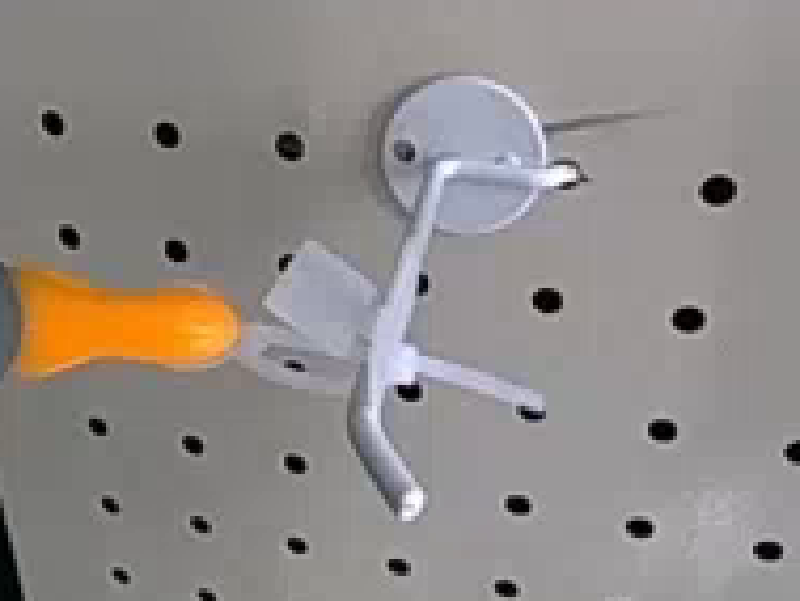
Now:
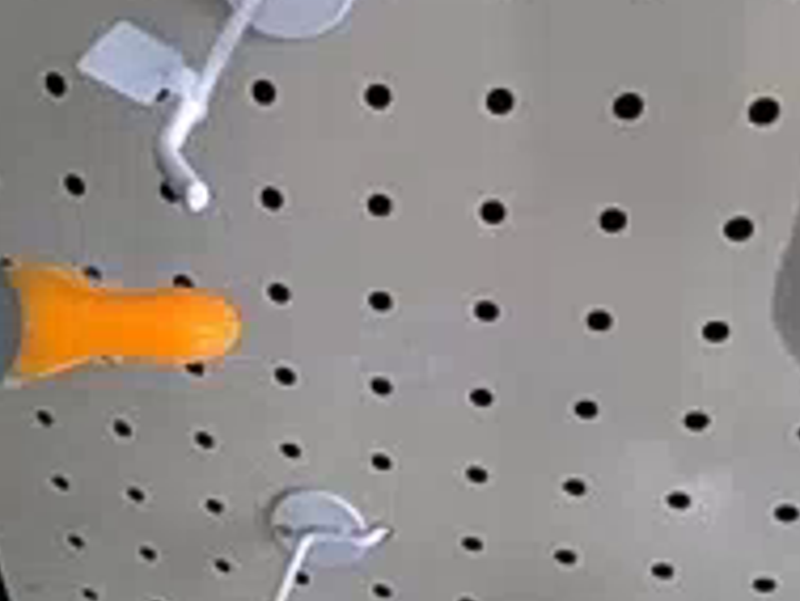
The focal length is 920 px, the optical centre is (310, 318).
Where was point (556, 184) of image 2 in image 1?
[742, 410]
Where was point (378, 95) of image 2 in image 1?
[548, 299]
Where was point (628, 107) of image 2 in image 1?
out of view
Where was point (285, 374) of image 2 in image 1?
[399, 565]
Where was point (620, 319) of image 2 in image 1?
[792, 552]
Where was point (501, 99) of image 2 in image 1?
[690, 317]
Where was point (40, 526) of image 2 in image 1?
out of view
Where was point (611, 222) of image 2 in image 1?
[799, 454]
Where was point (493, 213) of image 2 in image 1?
[662, 432]
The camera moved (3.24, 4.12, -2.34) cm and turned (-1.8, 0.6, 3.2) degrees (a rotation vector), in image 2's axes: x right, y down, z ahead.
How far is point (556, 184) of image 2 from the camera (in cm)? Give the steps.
Same point in image 1: (742, 410)
Lens distortion: small
Without the rotation = (742, 410) rotated by (1.8, -0.6, -3.2) degrees = (733, 357)
Parallax in x = 733 − 556 = 177 px
Pixels from centre = 733 − 310 = 423 px
Depth = (focal length × move right − pixels from centre × move ahead) ÷ parallax = (920 × 3.24 − 423 × (-2.34)) ÷ 177 = (2980.8 − (-989.82)) ÷ 177 = 3970.62 ÷ 177 = 22.4 cm
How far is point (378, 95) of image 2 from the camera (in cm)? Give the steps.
Same point in image 1: (548, 299)
Lens distortion: small
Without the rotation = (548, 299) rotated by (1.8, -0.6, -3.2) degrees = (536, 257)
Parallax in y = 257 − 95 = 162 px
Pixels from centre = 257 − 318 = -61 px
Depth = (focal length × move down − pixels from centre × move ahead) ÷ parallax = (920 × 4.12 − (-61) × (-2.34)) ÷ 162 = (3790.4 − 142.74) ÷ 162 = 3647.66 ÷ 162 = 22.5 cm
